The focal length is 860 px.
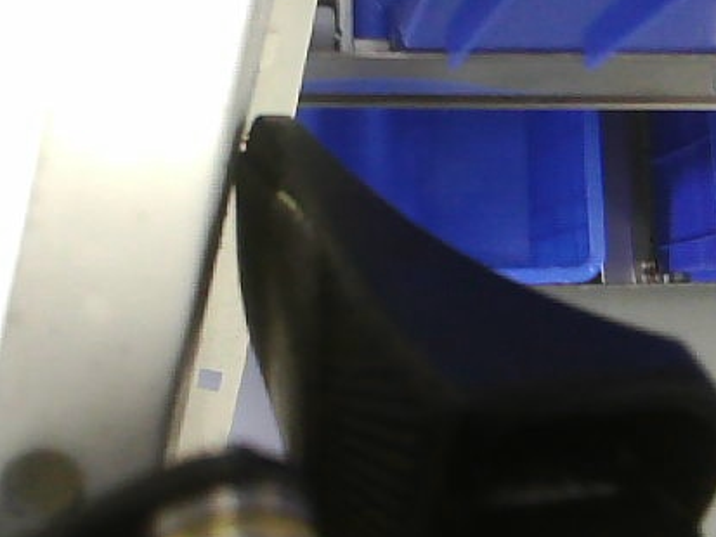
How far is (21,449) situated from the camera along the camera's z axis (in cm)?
8.7

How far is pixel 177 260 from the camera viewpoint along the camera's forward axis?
101mm

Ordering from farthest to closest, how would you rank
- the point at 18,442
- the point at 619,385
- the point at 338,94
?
the point at 338,94 > the point at 18,442 > the point at 619,385

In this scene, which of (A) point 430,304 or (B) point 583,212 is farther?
(B) point 583,212

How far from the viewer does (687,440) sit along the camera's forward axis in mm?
65

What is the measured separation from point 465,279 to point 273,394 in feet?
0.142

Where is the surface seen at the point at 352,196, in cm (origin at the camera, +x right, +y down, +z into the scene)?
(-0.1, -0.8, 9.9)

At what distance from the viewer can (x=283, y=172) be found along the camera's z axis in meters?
0.105

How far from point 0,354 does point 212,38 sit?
4.6 centimetres

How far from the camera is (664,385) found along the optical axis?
62 mm

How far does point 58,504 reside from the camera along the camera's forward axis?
0.086m

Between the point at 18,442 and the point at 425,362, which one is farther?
the point at 18,442

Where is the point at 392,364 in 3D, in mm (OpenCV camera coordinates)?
(3, 8, 68)

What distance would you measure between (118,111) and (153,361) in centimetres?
3.1

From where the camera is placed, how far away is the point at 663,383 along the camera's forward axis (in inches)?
2.43

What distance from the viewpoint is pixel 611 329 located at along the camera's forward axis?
0.070 metres

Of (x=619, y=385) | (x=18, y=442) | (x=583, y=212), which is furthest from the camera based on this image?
(x=583, y=212)

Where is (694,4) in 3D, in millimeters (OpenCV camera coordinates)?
(128, -101, 331)

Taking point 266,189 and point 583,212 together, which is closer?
point 266,189

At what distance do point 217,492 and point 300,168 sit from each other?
2.04 inches

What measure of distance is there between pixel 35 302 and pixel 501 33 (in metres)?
0.307

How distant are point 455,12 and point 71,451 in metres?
0.290

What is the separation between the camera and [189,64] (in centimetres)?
10.6
